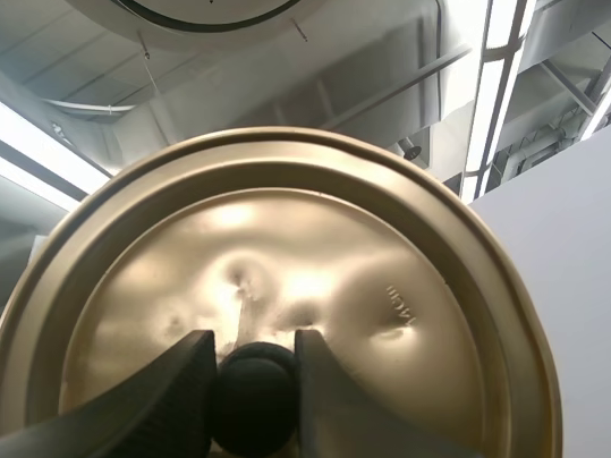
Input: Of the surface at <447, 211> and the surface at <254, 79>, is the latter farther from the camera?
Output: Yes
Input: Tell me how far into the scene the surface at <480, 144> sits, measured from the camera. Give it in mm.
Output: 1736
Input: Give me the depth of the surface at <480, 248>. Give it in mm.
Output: 136
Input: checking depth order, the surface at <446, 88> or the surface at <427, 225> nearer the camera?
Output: surface at <427, 225>
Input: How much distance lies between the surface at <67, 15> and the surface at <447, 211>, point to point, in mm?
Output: 1381
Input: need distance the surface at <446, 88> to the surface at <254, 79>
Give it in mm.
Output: 865
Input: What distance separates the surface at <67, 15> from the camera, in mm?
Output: 1189
